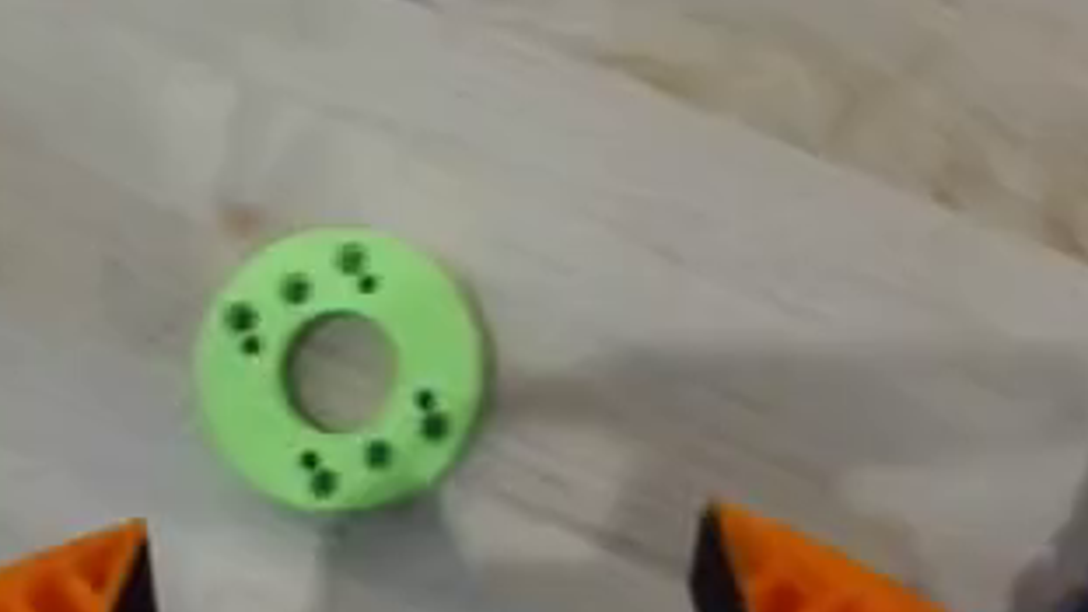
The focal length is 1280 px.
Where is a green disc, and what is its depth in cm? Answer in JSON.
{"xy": [337, 271], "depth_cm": 39.0}
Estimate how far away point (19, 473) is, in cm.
42.4
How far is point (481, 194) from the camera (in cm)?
40.4
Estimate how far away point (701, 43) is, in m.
0.40
